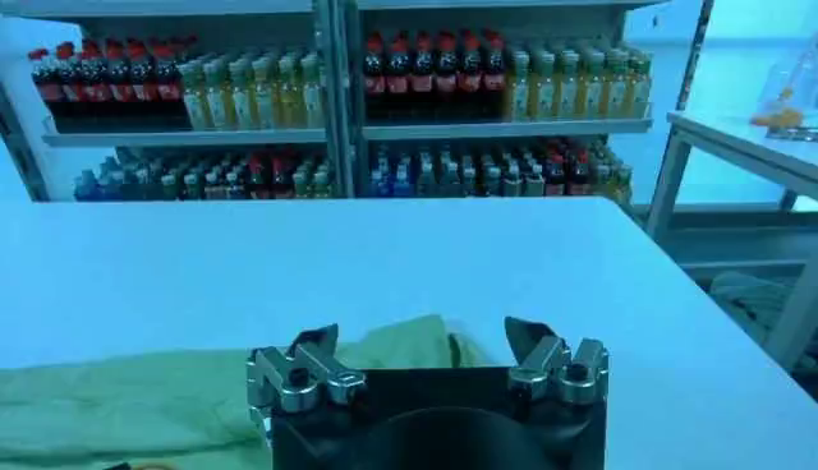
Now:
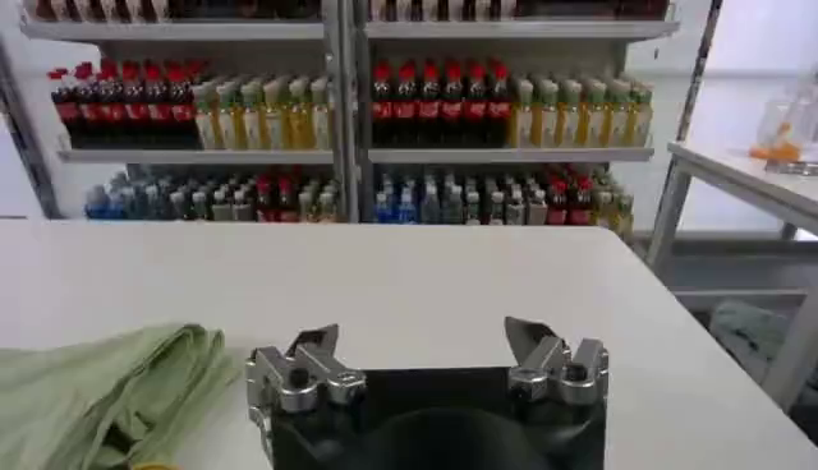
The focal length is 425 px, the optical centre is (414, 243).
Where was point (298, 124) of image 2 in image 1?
[289, 102]
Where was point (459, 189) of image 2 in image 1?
[455, 165]
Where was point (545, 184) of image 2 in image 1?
[542, 158]
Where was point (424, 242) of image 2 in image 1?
[421, 217]
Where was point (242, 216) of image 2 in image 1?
[235, 197]
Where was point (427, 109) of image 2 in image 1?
[420, 83]
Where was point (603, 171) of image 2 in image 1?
[601, 144]
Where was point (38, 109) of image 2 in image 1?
[20, 91]
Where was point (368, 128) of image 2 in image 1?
[361, 104]
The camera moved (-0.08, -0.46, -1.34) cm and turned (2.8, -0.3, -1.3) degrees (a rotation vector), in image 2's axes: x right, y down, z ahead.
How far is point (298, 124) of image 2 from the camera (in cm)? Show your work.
Match in image 1: (289, 102)
Lens distortion: small
Corrected for the turn = (289, 102) rotated by (-2.8, 0.3, 1.3) degrees = (296, 122)
Parallax in x = 296 - 298 = -2 px, too small to triangulate
Depth ≈ 133.1 cm
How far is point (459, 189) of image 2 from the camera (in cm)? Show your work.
Match in image 1: (455, 165)
Lens distortion: small
Corrected for the turn = (455, 165) rotated by (-2.8, 0.3, 1.3) degrees = (458, 187)
Parallax in y = 187 - 189 = -2 px, too small to triangulate
Depth ≈ 139.2 cm
